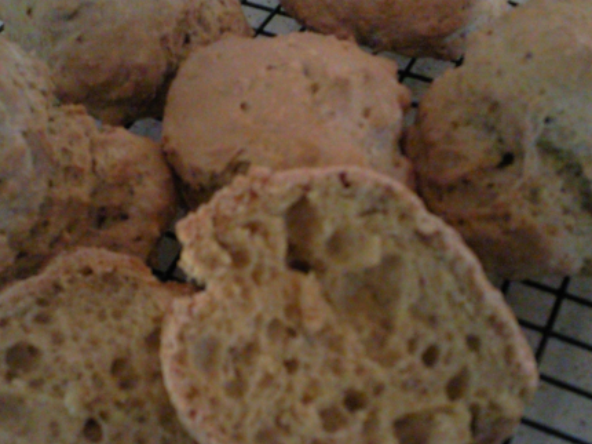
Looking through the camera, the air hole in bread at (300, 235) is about 11 in away.
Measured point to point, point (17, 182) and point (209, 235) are 2 in apart.
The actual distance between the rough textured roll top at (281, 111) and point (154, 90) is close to 2 in.
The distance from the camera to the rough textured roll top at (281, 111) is 12 in.
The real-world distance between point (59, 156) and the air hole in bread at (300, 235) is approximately 3 in.
